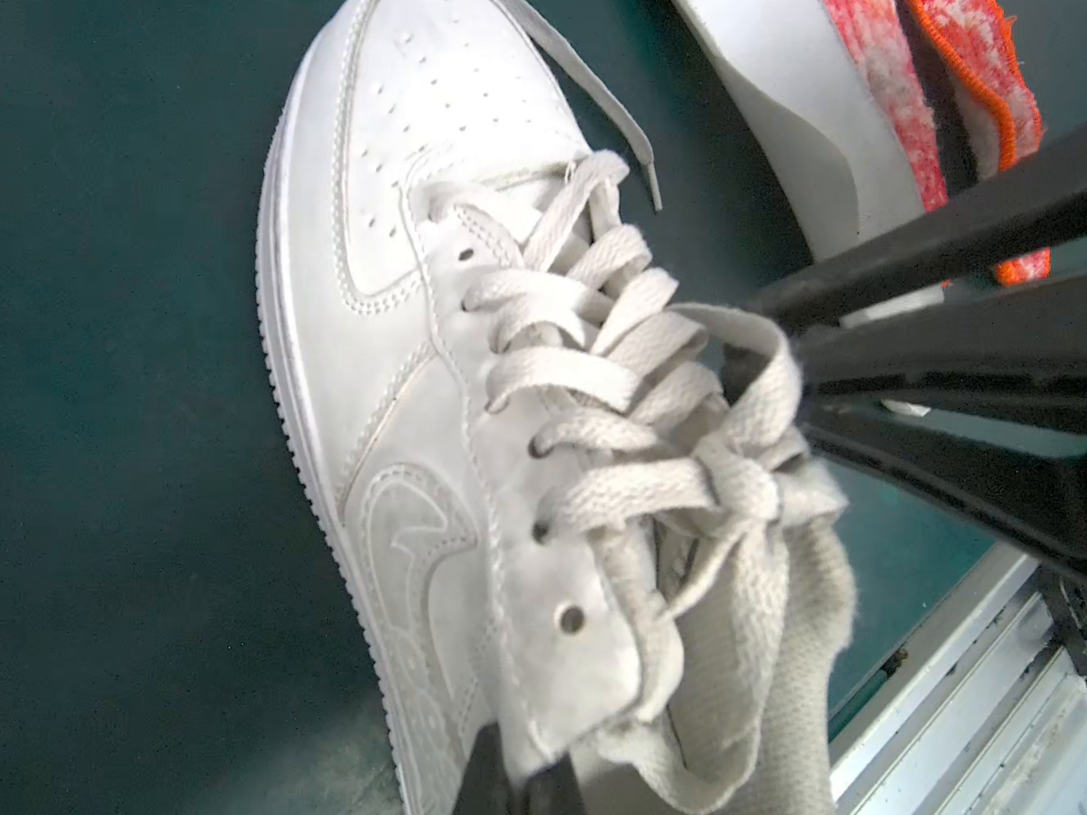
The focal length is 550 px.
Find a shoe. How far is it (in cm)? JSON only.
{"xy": [576, 523], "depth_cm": 9.2}
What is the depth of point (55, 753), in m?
0.134
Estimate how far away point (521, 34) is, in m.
0.165
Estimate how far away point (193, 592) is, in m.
0.148
